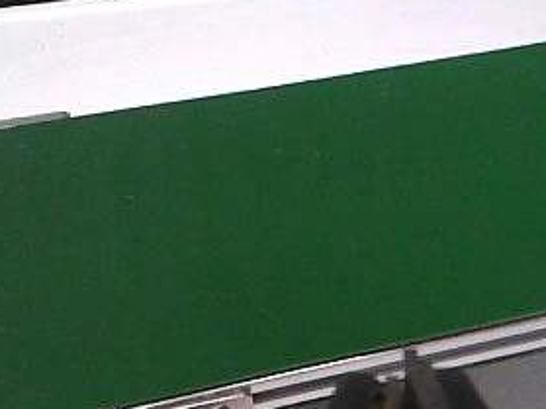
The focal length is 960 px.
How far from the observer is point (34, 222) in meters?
0.391

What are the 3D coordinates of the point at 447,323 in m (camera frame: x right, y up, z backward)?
(0.063, -0.043, -0.343)

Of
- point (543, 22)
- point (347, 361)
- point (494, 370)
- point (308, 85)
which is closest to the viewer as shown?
point (347, 361)

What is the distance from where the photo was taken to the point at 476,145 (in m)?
0.403

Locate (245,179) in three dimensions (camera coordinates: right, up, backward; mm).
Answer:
(-11, 10, -400)

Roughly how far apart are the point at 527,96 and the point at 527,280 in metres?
0.104

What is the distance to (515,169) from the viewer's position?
0.392 m

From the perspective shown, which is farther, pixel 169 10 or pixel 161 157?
pixel 169 10

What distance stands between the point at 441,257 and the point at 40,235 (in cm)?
15.5

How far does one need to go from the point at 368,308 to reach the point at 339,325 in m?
0.013

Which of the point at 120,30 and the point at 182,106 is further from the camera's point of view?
the point at 120,30

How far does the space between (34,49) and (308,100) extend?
8.36 inches

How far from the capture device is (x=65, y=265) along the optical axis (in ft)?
1.231

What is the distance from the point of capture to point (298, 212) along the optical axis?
38.5cm

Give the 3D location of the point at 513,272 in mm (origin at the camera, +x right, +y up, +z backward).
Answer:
(91, -26, -356)

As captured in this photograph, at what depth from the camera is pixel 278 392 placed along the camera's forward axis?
1.112 feet

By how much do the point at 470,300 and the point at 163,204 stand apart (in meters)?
0.129

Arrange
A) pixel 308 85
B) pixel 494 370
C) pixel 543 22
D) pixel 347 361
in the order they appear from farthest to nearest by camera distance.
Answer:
pixel 543 22
pixel 308 85
pixel 494 370
pixel 347 361

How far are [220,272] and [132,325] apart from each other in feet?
0.123

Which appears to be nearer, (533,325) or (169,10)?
(533,325)

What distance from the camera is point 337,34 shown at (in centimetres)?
56.8

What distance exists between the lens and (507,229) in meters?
0.371

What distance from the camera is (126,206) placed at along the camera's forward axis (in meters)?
0.393
